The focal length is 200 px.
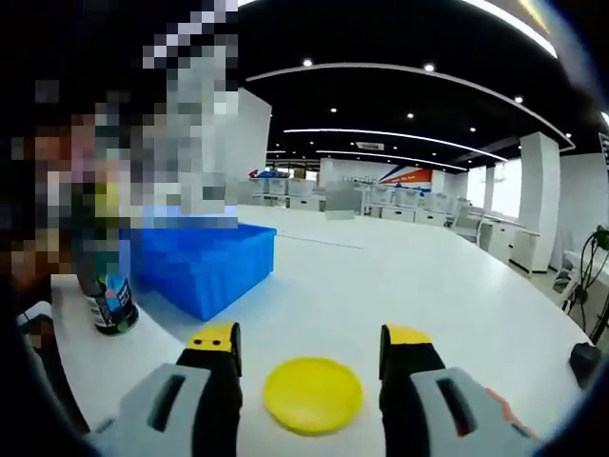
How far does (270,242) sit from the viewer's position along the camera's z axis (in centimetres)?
29.2

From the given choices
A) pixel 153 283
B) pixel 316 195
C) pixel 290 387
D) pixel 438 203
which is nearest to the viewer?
pixel 290 387

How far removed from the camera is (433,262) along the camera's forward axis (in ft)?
1.35

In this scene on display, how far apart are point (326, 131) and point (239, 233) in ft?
17.54

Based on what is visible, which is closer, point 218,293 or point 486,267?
point 218,293

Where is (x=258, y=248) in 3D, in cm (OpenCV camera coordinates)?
(-7.7, 2.6, 26.3)

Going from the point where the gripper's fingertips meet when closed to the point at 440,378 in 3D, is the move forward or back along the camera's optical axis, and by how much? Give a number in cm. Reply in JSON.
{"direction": "back", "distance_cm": 8.4}

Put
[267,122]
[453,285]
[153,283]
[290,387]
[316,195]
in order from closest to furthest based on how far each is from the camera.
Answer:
1. [290,387]
2. [153,283]
3. [453,285]
4. [316,195]
5. [267,122]

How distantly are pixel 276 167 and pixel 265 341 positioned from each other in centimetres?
571.2

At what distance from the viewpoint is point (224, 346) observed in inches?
2.84

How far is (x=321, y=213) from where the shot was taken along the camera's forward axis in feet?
3.42

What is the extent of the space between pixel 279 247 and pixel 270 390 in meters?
0.37

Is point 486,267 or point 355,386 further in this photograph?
point 486,267

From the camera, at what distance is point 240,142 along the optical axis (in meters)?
2.72

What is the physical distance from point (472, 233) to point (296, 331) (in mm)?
2705

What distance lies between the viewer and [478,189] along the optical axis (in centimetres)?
449.2

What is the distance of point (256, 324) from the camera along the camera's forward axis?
19.3 cm

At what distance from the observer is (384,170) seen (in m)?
5.33

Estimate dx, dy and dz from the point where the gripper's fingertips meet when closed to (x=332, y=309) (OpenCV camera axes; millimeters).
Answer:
(9, 43, 105)

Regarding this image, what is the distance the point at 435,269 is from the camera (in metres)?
0.37

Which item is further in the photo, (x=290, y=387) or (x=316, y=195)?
(x=316, y=195)

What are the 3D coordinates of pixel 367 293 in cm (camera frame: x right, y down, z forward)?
(7.5, 9.3, 27.5)

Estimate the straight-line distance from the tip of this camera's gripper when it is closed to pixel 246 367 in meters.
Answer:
0.09

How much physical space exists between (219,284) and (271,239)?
11.5 centimetres

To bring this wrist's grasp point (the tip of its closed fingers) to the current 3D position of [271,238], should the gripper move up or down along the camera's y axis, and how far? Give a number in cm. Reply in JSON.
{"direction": "up", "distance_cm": 4.2}

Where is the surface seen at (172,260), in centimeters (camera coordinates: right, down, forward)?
(-14.4, 3.1, 16.4)

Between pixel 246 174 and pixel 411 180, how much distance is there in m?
4.62
